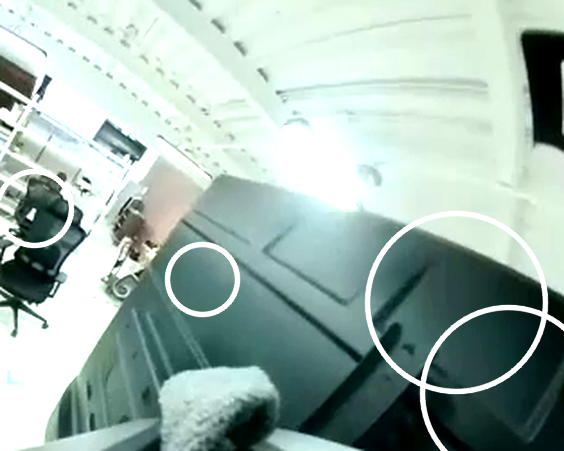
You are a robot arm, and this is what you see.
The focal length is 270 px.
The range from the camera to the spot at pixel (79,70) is 3.54 metres.
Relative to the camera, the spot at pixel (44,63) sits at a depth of 3.19 metres.
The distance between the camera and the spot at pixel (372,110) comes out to 1.88 metres.
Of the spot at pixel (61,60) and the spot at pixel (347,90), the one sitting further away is the spot at pixel (61,60).
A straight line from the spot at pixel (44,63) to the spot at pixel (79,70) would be 0.65 metres long.
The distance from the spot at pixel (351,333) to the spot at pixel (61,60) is 5.49 metres.
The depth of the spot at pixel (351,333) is 0.21 metres.
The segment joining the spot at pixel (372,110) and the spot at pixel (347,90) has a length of 0.21 metres.
